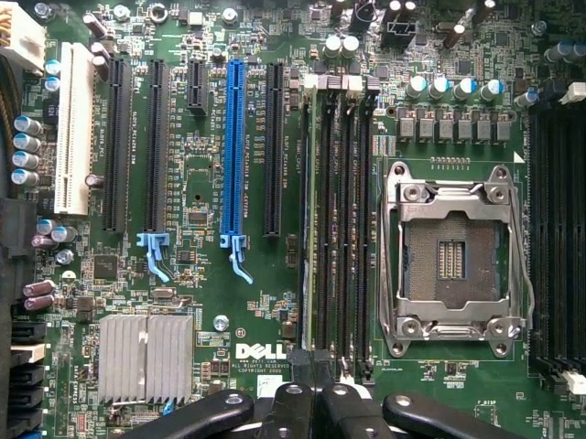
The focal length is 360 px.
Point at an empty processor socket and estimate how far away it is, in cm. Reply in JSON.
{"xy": [455, 261], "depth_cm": 19.3}
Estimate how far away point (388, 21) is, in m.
0.195
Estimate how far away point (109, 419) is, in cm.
18.7
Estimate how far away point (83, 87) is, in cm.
18.5
